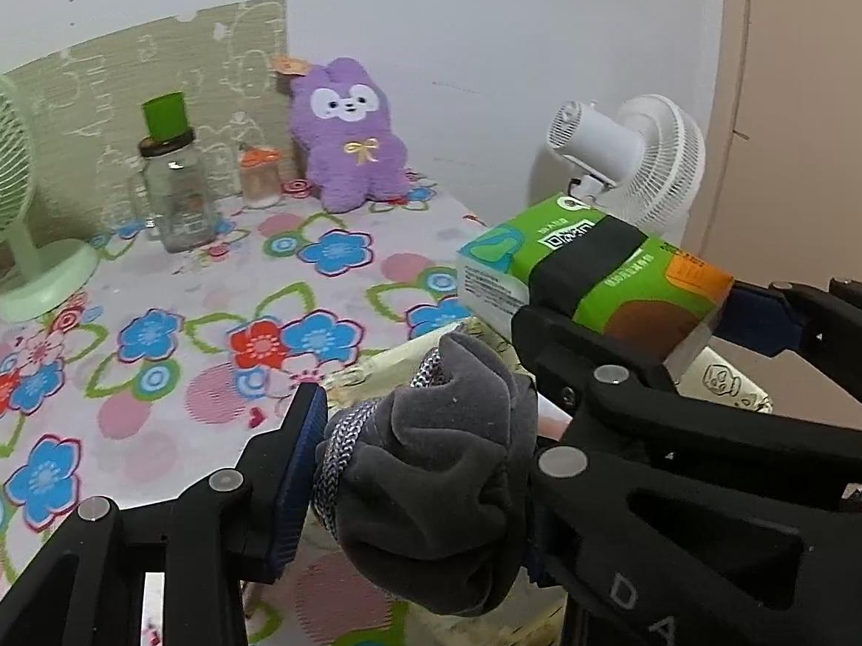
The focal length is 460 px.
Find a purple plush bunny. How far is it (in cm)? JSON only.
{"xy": [349, 136], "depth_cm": 55.0}
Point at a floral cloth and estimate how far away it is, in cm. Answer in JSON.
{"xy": [139, 354], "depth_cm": 37.0}
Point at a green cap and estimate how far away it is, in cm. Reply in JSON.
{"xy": [167, 117], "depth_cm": 43.6}
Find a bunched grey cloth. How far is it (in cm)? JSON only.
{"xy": [442, 479], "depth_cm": 7.1}
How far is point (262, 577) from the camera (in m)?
0.060
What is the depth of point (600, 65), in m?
0.789
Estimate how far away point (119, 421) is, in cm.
30.4
